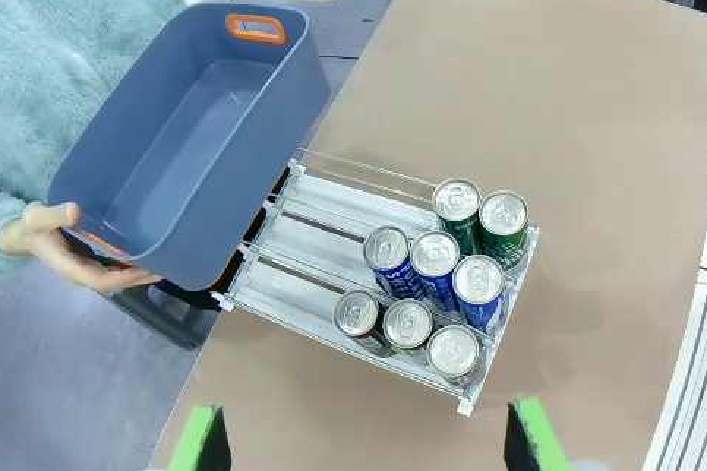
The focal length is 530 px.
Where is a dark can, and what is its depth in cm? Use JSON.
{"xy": [435, 252], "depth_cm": 53.5}
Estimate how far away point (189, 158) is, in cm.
60.4
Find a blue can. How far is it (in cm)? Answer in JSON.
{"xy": [387, 258], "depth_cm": 54.8}
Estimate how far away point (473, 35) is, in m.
0.818
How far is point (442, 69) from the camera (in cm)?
80.4
